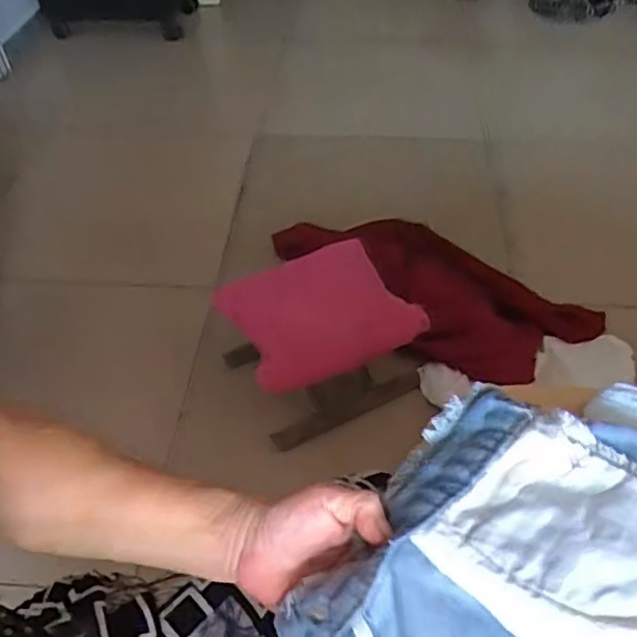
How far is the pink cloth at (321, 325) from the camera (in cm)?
99.4
